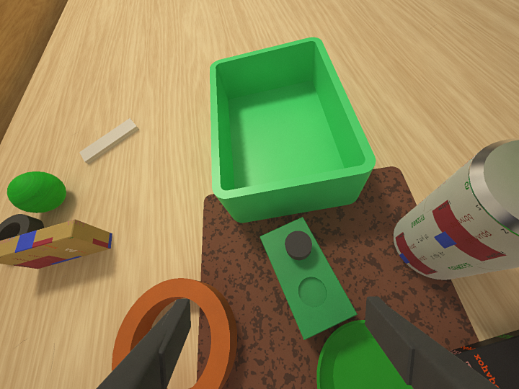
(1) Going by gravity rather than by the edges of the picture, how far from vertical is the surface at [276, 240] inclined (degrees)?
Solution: 90°
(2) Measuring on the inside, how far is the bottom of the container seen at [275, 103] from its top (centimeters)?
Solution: 6 centimeters
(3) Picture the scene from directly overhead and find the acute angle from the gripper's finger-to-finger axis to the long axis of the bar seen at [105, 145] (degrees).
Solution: 40°
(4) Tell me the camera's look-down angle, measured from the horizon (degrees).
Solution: 62°
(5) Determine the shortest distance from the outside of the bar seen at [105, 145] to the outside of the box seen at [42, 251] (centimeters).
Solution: 13 centimeters
